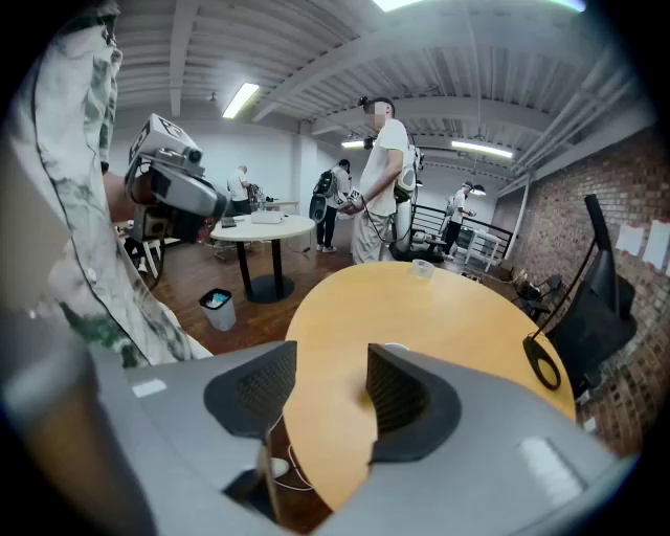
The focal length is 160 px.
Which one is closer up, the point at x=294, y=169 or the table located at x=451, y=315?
table located at x=451, y=315

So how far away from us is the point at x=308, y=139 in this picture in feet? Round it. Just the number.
11

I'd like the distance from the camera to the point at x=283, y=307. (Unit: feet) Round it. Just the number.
5

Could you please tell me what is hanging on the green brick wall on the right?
The brick wall is actually reddish-brown rather than green, and it has sheets of white paper on it.

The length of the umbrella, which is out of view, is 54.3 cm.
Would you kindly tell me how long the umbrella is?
The umbrella is 54.3 cm long.

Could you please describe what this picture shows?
A wide-angle view from a gripper shows a room with wooden-topped and white round tables, several people standing around, some wearing backpack-like gear, and a brick wall on the right.

